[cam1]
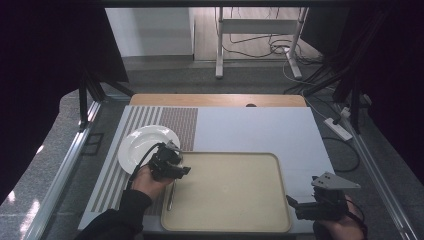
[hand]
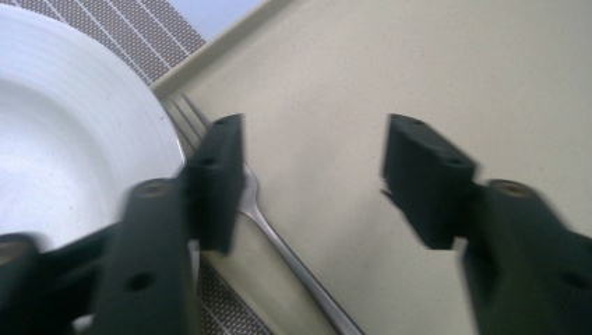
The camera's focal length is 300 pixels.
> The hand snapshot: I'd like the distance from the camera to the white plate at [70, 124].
The camera is 13.4 centimetres from the white plate at [70, 124].
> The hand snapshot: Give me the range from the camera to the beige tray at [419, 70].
Close to 17.4 centimetres.
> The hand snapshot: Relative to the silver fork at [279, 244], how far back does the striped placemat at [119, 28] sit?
Estimated 2.4 centimetres.
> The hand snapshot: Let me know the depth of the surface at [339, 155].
15.8 centimetres or so.
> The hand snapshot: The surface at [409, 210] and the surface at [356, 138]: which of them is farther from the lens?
The surface at [356, 138] lies farther out.
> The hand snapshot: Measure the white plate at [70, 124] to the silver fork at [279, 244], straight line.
It comes to 10.9 centimetres.
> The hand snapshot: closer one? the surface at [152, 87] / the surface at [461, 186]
The surface at [461, 186] is the nearer one.
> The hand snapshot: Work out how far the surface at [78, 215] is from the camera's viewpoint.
The camera is 13.9 centimetres from the surface at [78, 215].
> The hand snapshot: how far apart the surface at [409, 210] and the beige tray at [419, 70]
It's about 10.9 centimetres.
